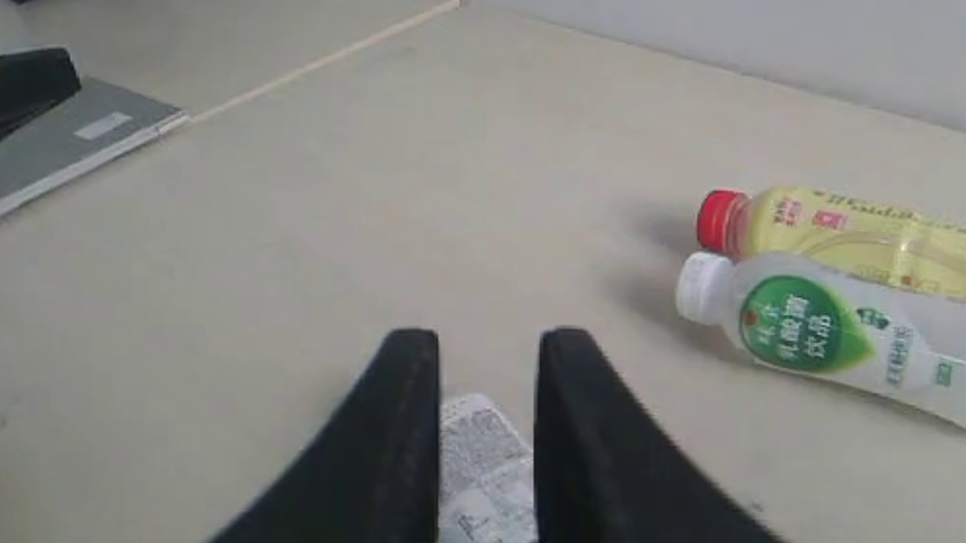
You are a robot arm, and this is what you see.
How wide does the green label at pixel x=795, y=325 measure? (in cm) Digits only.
4.8
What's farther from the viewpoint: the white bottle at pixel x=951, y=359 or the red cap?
red cap
